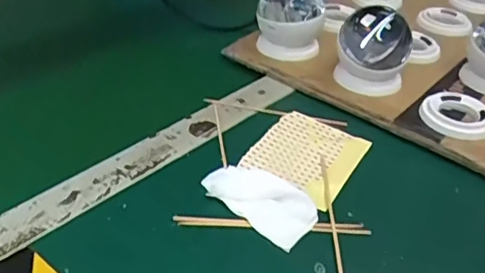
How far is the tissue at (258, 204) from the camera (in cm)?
44.2
